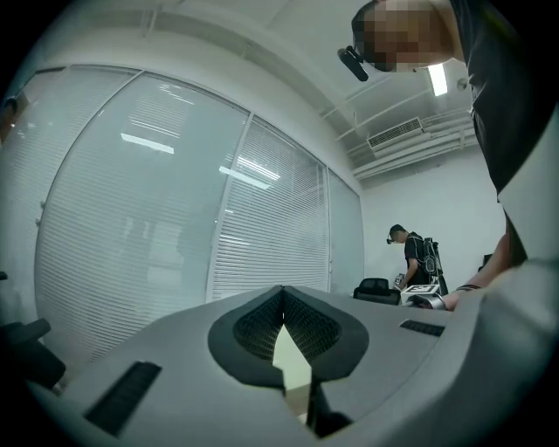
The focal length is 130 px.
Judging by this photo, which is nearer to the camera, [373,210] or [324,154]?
[324,154]

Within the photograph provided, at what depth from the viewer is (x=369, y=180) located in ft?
7.248

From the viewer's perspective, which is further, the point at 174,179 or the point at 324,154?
the point at 324,154

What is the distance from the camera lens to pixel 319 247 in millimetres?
1180

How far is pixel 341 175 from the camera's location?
1.746 m

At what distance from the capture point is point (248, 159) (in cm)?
87.0

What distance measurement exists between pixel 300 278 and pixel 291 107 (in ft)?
6.263

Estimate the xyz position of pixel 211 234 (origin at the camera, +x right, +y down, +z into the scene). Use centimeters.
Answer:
(-36.2, 6.2, 65.4)

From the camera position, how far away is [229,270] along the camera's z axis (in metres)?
0.682

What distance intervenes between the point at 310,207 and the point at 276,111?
1.092m

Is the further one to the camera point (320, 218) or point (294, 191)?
point (320, 218)

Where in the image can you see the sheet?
(293, 361)

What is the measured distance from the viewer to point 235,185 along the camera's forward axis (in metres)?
0.782

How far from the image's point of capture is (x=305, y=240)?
1078 millimetres

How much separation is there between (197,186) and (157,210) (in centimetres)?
24.3

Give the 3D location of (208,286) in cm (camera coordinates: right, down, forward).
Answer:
(-36.3, 32.5, 58.3)

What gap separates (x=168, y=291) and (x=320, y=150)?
1953 mm

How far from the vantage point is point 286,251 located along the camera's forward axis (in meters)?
0.944
